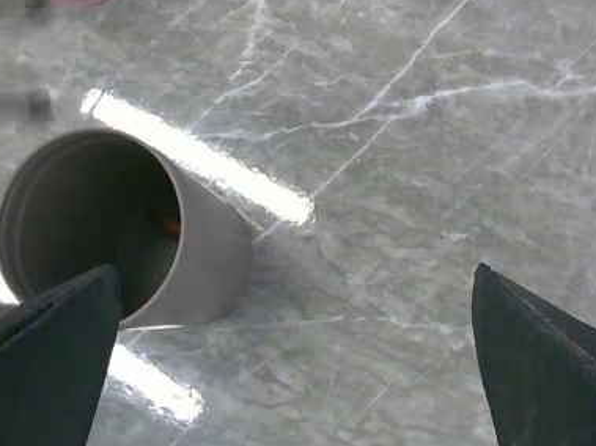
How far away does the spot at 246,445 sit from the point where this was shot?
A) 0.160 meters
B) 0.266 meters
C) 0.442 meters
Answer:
C
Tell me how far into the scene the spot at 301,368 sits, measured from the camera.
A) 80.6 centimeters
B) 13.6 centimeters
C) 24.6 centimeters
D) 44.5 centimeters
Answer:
D
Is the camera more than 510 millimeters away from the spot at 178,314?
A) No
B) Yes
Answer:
A
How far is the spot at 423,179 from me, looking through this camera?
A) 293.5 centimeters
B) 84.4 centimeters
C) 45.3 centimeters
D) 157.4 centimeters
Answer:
C
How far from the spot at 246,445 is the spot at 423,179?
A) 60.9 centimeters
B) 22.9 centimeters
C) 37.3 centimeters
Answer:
B
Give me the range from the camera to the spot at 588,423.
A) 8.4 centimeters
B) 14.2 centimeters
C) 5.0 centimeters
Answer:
A
